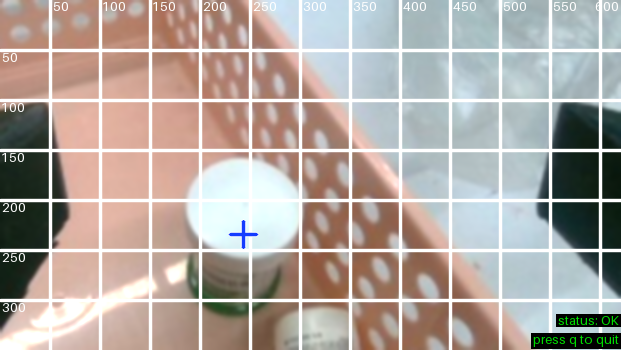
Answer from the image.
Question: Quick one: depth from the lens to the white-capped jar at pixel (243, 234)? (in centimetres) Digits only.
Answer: 16.6

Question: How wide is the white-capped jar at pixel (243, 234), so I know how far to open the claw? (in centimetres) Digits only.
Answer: 3.4

